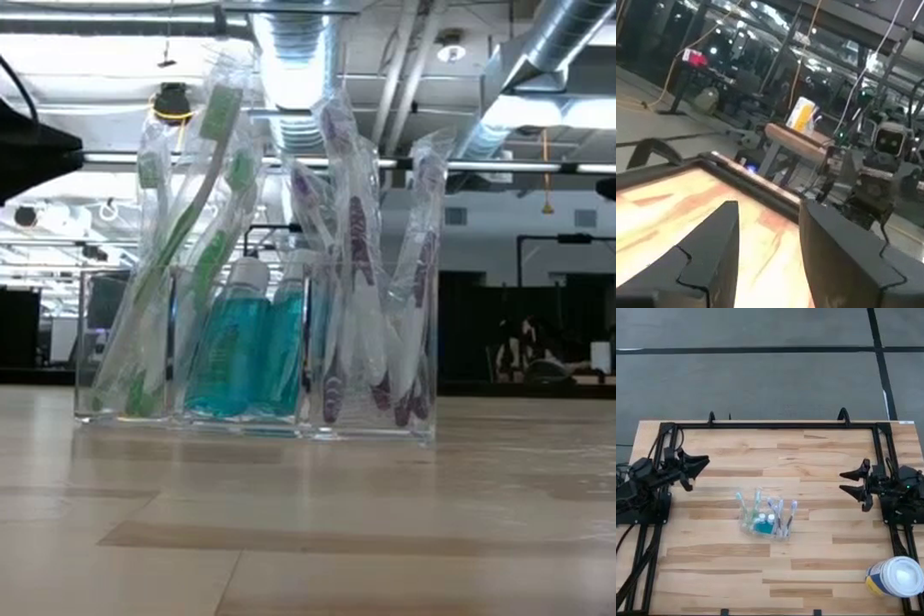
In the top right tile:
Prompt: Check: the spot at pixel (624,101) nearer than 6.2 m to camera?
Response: yes

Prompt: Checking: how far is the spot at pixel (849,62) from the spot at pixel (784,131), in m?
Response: 3.04 m

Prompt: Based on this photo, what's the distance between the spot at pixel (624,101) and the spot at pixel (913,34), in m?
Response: 3.78 m

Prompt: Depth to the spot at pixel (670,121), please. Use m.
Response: 4.49 m

